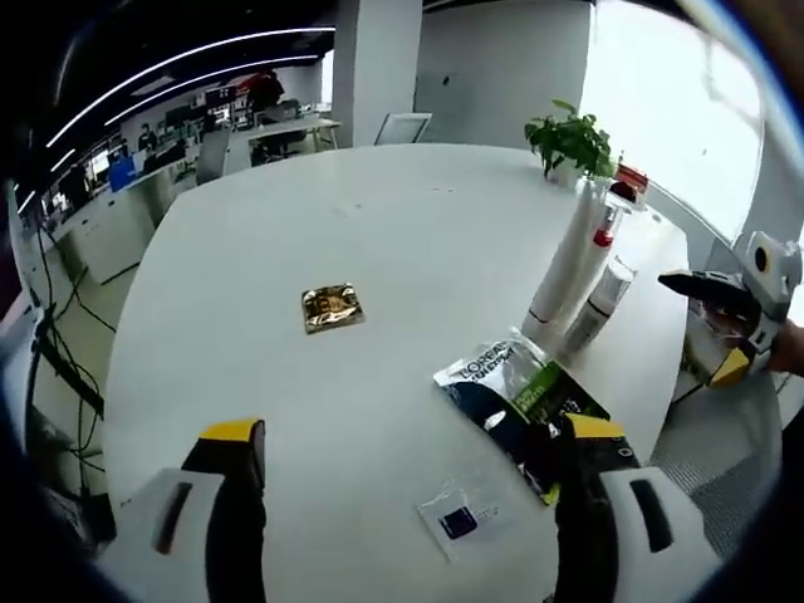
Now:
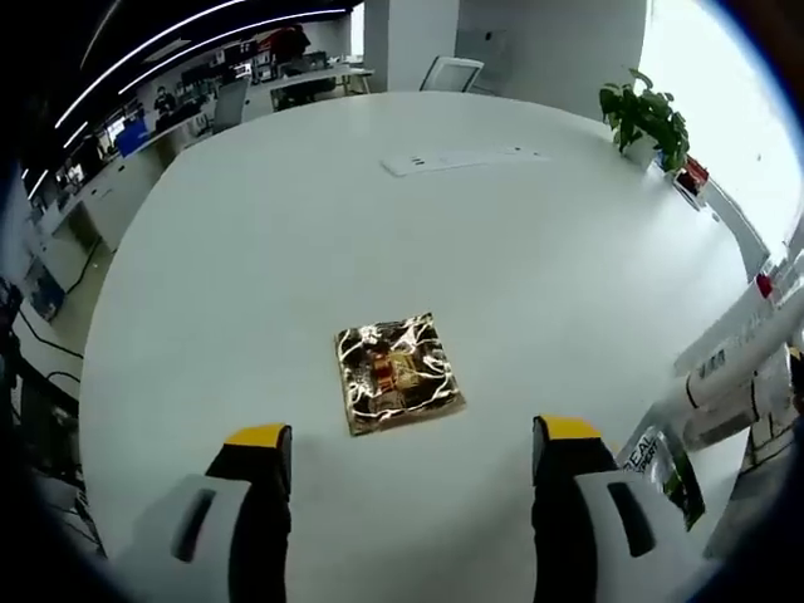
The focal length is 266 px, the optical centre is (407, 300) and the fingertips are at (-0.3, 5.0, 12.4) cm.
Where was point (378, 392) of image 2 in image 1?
[321, 315]
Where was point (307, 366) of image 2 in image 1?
[277, 320]
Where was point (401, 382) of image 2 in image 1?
[332, 310]
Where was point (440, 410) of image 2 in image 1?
[350, 318]
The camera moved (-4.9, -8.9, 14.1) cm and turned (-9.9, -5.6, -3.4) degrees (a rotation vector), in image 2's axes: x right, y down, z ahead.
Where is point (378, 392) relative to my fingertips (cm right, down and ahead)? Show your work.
Match in image 1: (321, 315)
Lens distortion: small
Corrected for the turn = (321, 315) rotated by (9.9, 5.6, 3.4) degrees = (349, 265)
Disparity in y = 265 - 392 = -127 px
Pixels from centre = 265 - 300 = -35 px
Depth = (focal length × move down - pixels from centre × move ahead) / disparity = (266 × (-8.9) - (-35) × 14.1) / (-127) = (-2367.4 - (-493.5)) / (-127) = -1873.9 / (-127) = 14.8 cm
Right of the camera ≈ -1.7 cm
Down from the camera ≈ 5.4 cm
From the fingertips = (right, down, depth) - fingertips = (-1.7, 5.4, 14.8) - (-0.3, 5.0, 12.4) = (-1.4, 0.4, 2.4) cm
Between the fingers? no
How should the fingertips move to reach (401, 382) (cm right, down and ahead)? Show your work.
Match in image 1: (332, 310)
Lens distortion: small
Corrected for the turn = (332, 310) rotated by (9.9, 5.6, 3.4) degrees = (360, 260)
Disparity in y = 260 - 382 = -122 px
Pixels from centre = 260 - 300 = -40 px
Depth = (focal length × move down - pixels from centre × move ahead) / disparity = (266 × (-8.9) - (-40) × 14.1) / (-122) = (-2367.4 - (-564)) / (-122) = -1803.4 / (-122) = 14.8 cm
Right of the camera ≈ -0.4 cm
Down from the camera ≈ 4.7 cm
From the fingertips = (right, down, depth) - fingertips = (-0.4, 4.7, 14.8) - (-0.3, 5.0, 12.4) = (-0.1, -0.3, 2.4) cm
Between the fingers? no
